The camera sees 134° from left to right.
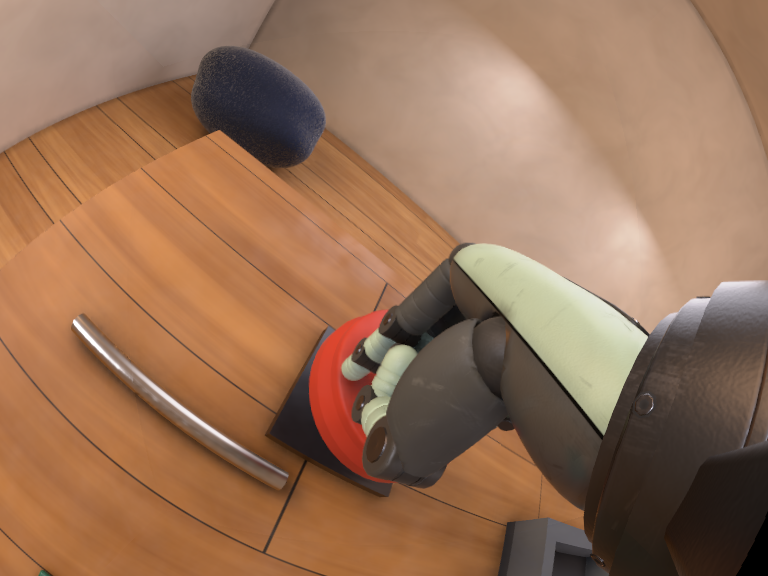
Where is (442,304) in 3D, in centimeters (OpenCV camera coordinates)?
(2.4, 0.7, 13.4)

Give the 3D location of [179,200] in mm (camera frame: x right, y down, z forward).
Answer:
(-192, -82, 258)

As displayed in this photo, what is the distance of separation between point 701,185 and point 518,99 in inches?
55.25

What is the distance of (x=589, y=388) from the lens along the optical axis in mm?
46

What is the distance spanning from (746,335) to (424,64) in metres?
2.021

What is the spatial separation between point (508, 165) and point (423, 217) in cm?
65.7

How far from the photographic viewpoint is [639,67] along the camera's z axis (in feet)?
3.731

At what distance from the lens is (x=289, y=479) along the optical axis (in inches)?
7.96

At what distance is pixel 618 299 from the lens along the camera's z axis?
6.896 ft

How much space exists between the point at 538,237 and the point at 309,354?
2.130m

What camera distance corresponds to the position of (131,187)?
229 millimetres

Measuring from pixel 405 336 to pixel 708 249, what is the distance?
2806 millimetres

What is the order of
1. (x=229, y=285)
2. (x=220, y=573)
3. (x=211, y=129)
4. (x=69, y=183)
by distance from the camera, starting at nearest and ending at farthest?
1. (x=220, y=573)
2. (x=229, y=285)
3. (x=69, y=183)
4. (x=211, y=129)

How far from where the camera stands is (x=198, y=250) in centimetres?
25.0

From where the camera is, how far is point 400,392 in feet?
0.281

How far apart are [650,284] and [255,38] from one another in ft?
11.051

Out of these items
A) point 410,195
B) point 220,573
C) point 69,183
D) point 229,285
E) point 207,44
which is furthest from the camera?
point 410,195

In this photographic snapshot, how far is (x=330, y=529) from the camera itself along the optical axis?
0.196m

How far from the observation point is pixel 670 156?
4.466 feet

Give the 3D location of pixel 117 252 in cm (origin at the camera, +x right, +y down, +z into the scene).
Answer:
(-21.2, -2.8, 19.9)

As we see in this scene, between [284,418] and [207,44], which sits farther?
[207,44]

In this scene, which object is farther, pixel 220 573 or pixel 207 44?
pixel 207 44

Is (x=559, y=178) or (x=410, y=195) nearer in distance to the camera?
(x=559, y=178)
